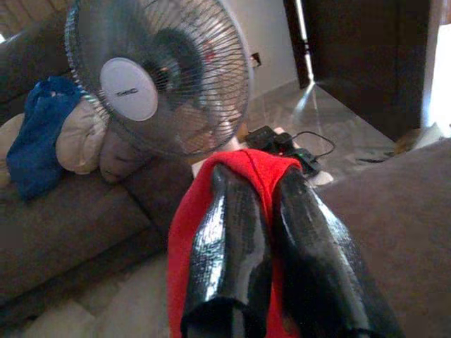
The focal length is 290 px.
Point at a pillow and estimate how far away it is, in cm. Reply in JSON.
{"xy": [80, 139], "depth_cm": 87.9}
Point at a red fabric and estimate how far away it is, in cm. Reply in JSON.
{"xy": [262, 168], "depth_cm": 7.6}
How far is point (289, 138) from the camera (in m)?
0.782
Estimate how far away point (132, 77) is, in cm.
40.9
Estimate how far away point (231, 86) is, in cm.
43.7
